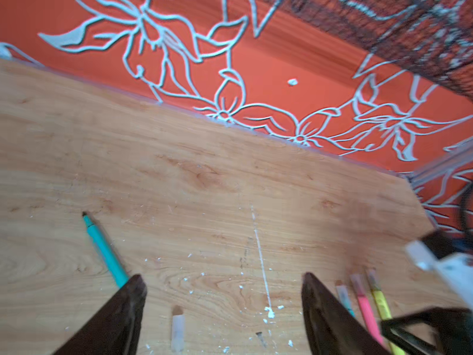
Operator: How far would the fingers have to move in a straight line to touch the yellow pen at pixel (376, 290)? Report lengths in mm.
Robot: 447mm
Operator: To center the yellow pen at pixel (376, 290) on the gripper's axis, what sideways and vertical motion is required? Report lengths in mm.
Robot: 302mm right, 276mm down
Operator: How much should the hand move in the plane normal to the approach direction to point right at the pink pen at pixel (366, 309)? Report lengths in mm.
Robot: 262mm right, 277mm down
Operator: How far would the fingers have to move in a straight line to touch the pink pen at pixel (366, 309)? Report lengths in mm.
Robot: 408mm
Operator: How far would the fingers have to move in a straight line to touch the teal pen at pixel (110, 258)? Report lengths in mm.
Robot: 236mm
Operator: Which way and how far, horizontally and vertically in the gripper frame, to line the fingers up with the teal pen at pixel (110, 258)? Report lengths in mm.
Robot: 146mm left, 131mm down
